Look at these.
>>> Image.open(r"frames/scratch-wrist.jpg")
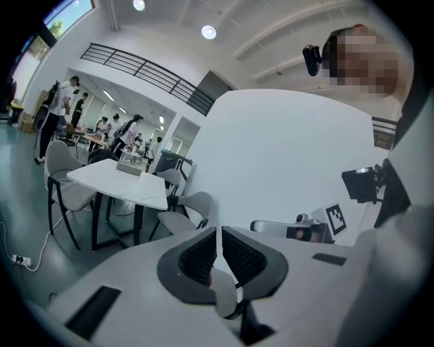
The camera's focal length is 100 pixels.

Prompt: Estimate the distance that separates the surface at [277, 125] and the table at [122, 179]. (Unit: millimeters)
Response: Best guess: 1599 mm.

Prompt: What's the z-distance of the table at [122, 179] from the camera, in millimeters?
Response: Roughly 616 mm.

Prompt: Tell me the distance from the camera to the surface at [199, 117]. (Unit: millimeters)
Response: 3341 mm or so.

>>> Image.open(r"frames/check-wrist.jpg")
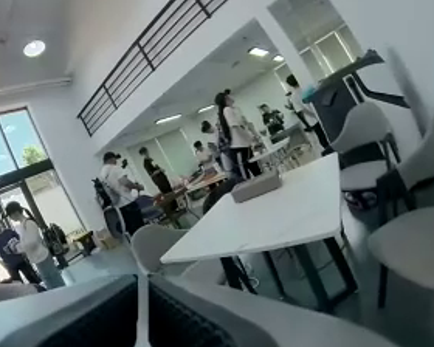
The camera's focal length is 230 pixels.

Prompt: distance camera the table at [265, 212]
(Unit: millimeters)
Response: I'd say 934 mm.

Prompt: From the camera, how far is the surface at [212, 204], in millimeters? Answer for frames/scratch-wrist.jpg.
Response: The surface at [212, 204] sits about 1168 mm away.

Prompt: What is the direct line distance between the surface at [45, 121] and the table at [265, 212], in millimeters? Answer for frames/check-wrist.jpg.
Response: Best guess: 5795 mm.

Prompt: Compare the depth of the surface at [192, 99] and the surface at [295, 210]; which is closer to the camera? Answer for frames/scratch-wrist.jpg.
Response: The surface at [295, 210] is closer to the camera.

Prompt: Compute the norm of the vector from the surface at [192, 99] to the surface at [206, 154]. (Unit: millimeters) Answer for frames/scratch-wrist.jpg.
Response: Looks like 2724 mm.

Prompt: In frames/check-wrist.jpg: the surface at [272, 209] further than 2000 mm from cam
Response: No

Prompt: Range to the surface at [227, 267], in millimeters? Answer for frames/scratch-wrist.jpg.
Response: Maybe 815 mm.

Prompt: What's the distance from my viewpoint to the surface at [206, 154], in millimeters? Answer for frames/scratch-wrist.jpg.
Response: Maybe 2175 mm.

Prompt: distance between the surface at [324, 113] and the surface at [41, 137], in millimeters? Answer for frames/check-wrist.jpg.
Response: 5593 mm or so.

